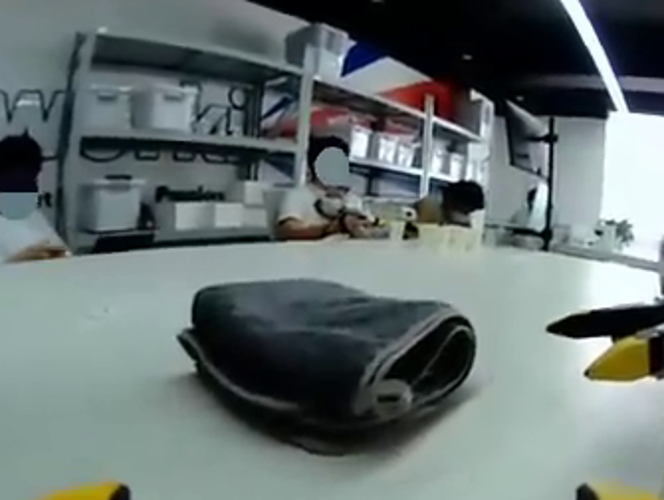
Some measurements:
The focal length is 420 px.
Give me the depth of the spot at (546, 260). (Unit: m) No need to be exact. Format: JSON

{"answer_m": 1.3}

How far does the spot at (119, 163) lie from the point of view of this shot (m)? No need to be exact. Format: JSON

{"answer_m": 2.5}

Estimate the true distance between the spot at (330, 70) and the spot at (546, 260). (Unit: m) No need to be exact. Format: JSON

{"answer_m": 2.3}

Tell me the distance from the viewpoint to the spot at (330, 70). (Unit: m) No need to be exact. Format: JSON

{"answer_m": 2.9}

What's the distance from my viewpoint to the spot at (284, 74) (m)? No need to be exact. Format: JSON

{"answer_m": 2.8}

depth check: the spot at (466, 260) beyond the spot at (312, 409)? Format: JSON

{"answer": true}

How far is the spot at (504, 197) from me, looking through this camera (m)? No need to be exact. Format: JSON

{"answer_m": 5.4}

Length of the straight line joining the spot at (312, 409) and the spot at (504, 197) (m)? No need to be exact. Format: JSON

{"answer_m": 5.7}

